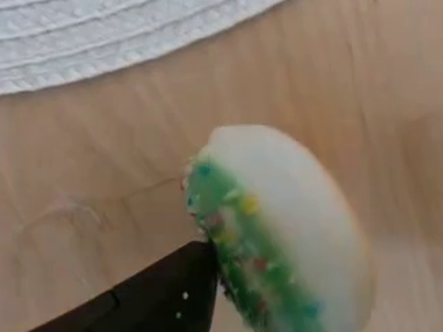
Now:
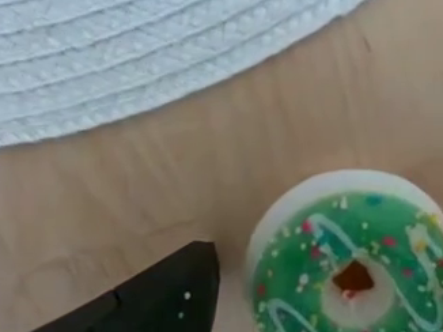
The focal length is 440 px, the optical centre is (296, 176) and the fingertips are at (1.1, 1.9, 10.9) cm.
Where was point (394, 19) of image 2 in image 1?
out of view
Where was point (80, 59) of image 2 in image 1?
[82, 4]
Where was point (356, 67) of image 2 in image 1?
[362, 16]
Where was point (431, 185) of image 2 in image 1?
[432, 141]
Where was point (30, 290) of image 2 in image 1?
[36, 241]
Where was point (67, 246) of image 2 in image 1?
[71, 198]
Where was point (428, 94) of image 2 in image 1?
[433, 46]
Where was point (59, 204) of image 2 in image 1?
[62, 154]
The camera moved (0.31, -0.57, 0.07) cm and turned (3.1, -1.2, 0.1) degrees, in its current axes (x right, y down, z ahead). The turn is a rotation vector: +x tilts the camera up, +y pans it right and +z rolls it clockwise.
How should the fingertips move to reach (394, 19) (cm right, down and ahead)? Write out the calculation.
In image 1: out of view, so can't triangulate
Estimated depth ≈ 9.7 cm
Right of the camera = (x - centre x) · depth / focal length = (394 - 296) · 9.7 / 440 = 2.2 cm
Down from the camera = (y - centre y) · depth / focal length = (19 - 176) · 9.7 / 440 = -3.5 cm
Offset = (right, down, depth) - fingertips = (2.2, -3.5, 9.7) - (1.1, 1.9, 10.9) = (1.1, -5.4, -1.2) cm
Would the fingertips close on that exact spot? no
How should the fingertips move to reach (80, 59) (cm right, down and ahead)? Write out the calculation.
In image 1: (82, 4)
Lens distortion: small
Without the rotation = (82, 4) rotated by (-3.1, 1.2, -0.1) degrees = (97, 33)
Shift in y = 33 - 59 = -26 px
Pixels from centre = 33 - 176 = -143 px
Depth = (focal length · move down - pixels from centre · move ahead) / shift = (440 · (-0.57) - (-143) · 0.07) / (-26) = (-250.8 - (-10.01)) / (-26) = -240.79 / (-26) = 9.3 cm
Right of the camera = (x - centre x) · depth / focal length = (80 - 296) · 9.3 / 440 = -4.6 cm
Down from the camera = (y - centre y) · depth / focal length = (59 - 176) · 9.3 / 440 = -2.5 cm
Offset = (right, down, depth) - fingertips = (-4.6, -2.5, 9.3) - (1.1, 1.9, 10.9) = (-5.7, -4.4, -1.6) cm
Would the fingertips close on that exact spot? no
